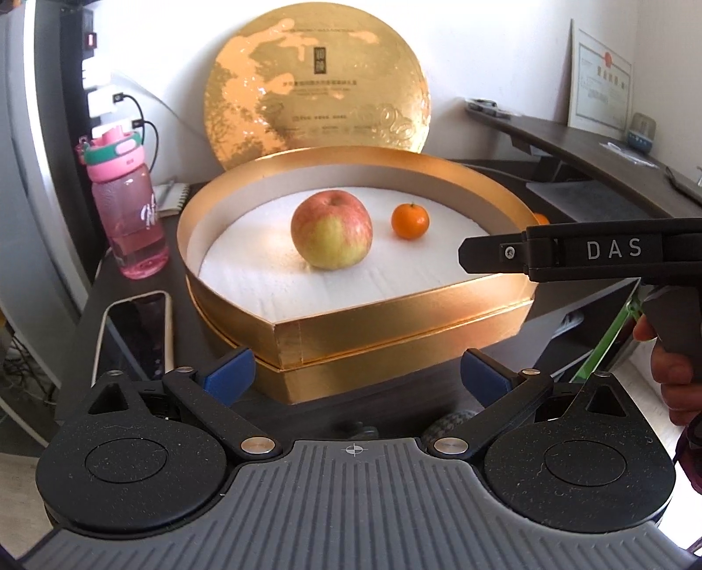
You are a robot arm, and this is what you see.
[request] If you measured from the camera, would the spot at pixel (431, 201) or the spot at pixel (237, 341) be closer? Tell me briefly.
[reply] The spot at pixel (237, 341) is closer to the camera.
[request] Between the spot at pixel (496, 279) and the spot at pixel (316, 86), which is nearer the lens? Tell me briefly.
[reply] the spot at pixel (496, 279)
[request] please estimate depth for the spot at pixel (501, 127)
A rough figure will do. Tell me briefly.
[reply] Maybe 0.54 m.
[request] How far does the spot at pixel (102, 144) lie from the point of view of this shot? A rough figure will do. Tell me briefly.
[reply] The camera is 0.23 m from the spot at pixel (102, 144).
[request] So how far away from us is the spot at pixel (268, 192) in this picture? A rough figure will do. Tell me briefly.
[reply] I'd say 0.43 m.
